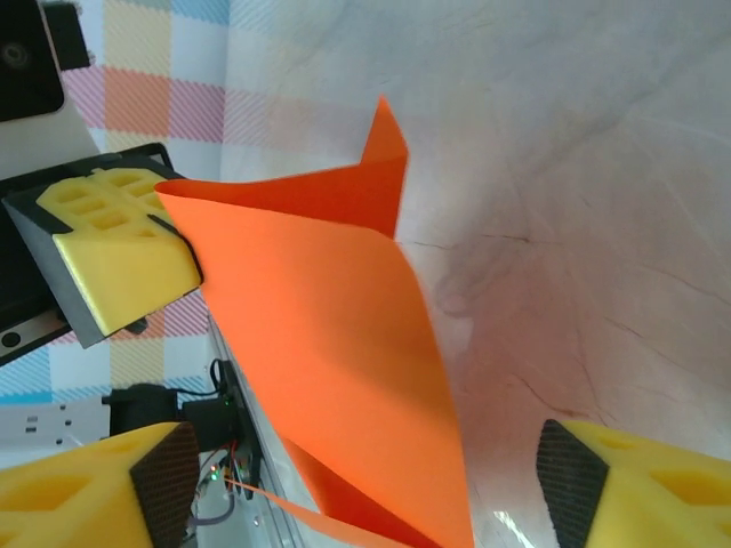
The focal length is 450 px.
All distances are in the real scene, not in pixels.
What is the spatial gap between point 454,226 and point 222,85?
65.2 centimetres

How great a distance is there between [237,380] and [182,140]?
0.395m

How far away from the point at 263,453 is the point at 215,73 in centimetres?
56.7

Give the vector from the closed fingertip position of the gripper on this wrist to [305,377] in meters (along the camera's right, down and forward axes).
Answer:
(-0.017, -0.006, 0.036)

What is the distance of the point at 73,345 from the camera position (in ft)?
2.430

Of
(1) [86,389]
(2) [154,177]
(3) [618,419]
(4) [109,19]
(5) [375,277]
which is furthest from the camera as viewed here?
(1) [86,389]

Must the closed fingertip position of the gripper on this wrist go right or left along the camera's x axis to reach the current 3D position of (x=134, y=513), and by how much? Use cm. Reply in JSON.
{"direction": "left", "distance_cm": 3.7}

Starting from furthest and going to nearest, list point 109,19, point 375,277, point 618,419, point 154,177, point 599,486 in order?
1. point 109,19
2. point 154,177
3. point 618,419
4. point 375,277
5. point 599,486

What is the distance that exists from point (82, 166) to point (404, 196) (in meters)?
0.133

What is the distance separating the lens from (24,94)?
15.5 cm

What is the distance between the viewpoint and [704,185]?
99 millimetres

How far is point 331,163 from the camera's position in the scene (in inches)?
11.55

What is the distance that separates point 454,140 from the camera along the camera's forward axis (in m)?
0.178

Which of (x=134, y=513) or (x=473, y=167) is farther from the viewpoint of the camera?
(x=473, y=167)

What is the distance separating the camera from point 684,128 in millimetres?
102

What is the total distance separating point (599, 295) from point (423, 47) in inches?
5.33

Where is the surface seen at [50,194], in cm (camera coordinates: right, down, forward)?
(-10.3, -2.7, 14.7)

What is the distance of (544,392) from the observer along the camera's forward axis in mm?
139

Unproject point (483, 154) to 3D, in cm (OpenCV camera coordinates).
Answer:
(4.5, -4.4, 16.3)

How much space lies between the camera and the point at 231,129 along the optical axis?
0.613m

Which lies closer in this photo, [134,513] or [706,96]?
[134,513]

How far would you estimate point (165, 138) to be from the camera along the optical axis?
0.697m

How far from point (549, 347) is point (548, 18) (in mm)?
101

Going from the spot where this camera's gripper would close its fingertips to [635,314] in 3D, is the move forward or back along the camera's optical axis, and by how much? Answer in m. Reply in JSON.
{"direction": "forward", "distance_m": 0.020}

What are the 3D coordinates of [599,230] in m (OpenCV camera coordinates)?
(0.065, -0.012, 0.122)

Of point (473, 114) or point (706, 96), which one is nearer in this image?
point (706, 96)

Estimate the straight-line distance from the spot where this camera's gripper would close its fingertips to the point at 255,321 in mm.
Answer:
55
